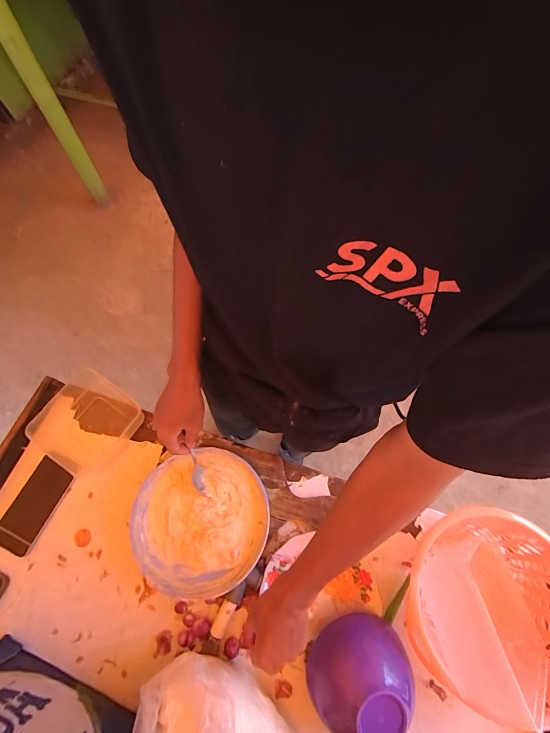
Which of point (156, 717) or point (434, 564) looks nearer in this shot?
point (156, 717)

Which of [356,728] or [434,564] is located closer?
[356,728]

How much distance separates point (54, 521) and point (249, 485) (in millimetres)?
348

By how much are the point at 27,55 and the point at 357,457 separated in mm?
2070

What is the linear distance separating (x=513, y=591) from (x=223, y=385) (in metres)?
0.559

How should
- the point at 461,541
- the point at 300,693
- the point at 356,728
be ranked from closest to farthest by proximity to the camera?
the point at 356,728 < the point at 300,693 < the point at 461,541

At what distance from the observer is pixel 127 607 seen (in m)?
0.518

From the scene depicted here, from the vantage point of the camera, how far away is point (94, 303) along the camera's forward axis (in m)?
1.653

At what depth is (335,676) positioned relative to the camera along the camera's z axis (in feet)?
1.392

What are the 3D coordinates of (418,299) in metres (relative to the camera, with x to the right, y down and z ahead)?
(0.092, -0.043, 0.204)

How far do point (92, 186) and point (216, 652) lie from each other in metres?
2.000

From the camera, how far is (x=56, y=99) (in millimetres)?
1413

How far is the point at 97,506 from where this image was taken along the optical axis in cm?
57.4

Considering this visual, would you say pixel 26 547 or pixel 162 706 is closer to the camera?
pixel 162 706

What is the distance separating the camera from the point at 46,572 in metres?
0.537

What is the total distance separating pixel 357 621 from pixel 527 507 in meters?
1.153

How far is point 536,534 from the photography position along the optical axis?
483 millimetres

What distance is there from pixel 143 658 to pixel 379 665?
355 millimetres

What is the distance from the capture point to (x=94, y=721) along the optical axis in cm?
43.2

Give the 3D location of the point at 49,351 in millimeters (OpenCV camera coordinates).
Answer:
(-1101, -74, 1551)

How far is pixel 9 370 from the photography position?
1.550 meters

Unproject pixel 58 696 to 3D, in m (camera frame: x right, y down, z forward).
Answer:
(-0.297, 0.453, 0.436)

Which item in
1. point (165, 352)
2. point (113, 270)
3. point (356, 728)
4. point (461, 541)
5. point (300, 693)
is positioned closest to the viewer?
point (356, 728)
